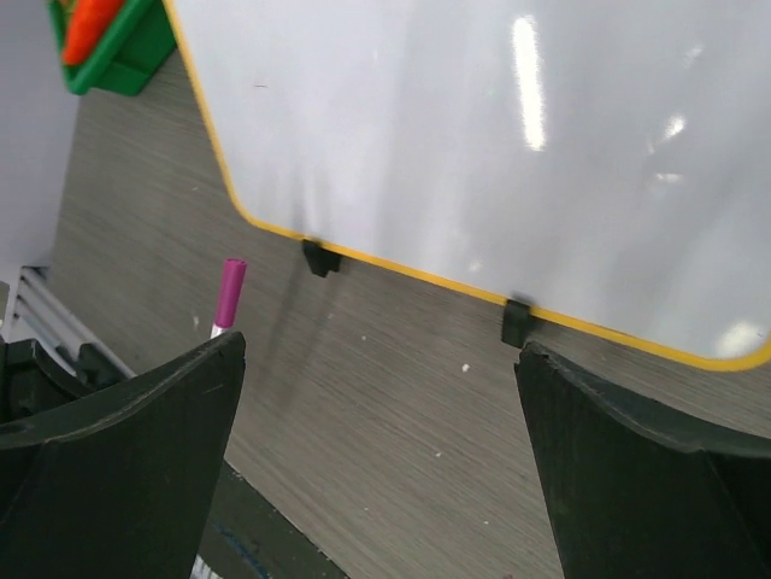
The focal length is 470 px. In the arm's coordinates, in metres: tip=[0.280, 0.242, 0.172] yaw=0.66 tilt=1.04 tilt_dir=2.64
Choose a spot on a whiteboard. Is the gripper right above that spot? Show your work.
Whiteboard: at (566, 156)
Where the gripper would land: (511, 331)
Offset right in the image ≈ 0.039 m
Offset up in the image ≈ 0.076 m
Image right, in the arm's axes = (cos(yaw), sin(yaw)) = (cos(0.66), sin(0.66)) = (0.790, 0.613)
Image up, in the arm's axes = (-sin(yaw), cos(yaw)) = (-0.613, 0.790)
Move = offset right * image right + offset up * image up = 0.039 * (0.790, 0.613) + 0.076 * (-0.613, 0.790) = (-0.016, 0.084) m
Target = tip + move = (0.280, 0.242) + (-0.016, 0.084) = (0.264, 0.326) m
Length of the move = sqrt((-0.016)^2 + 0.084^2) = 0.086 m
Lined up (within 0.02 m)? 0.086 >= 0.02, so no
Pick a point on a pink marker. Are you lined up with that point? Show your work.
Pink marker: at (234, 270)
Where the gripper would land: (511, 331)
Offset right in the image ≈ -0.127 m
Offset up in the image ≈ 0.032 m
Image right, in the arm's axes = (cos(yaw), sin(yaw)) = (cos(0.66), sin(0.66)) = (0.790, 0.613)
Image up, in the arm's axes = (-sin(yaw), cos(yaw)) = (-0.613, 0.790)
Move = offset right * image right + offset up * image up = -0.127 * (0.790, 0.613) + 0.032 * (-0.613, 0.790) = (-0.120, -0.053) m
Target = tip + move = (0.280, 0.242) + (-0.120, -0.053) = (0.160, 0.189) m
Length of the move = sqrt((-0.120)^2 + (-0.053)^2) = 0.131 m
Lined up (within 0.02 m)? 0.131 >= 0.02, so no
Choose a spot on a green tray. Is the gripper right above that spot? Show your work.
Green tray: at (137, 41)
Where the gripper would land: (511, 331)
Offset right in the image ≈ -0.345 m
Offset up in the image ≈ 0.257 m
Image right, in the arm's axes = (cos(yaw), sin(yaw)) = (cos(0.66), sin(0.66)) = (0.790, 0.613)
Image up, in the arm's axes = (-sin(yaw), cos(yaw)) = (-0.613, 0.790)
Move = offset right * image right + offset up * image up = -0.345 * (0.790, 0.613) + 0.257 * (-0.613, 0.790) = (-0.430, -0.008) m
Target = tip + move = (0.280, 0.242) + (-0.430, -0.008) = (-0.150, 0.234) m
Length of the move = sqrt((-0.430)^2 + (-0.008)^2) = 0.430 m
Lined up (within 0.02 m)? 0.430 >= 0.02, so no
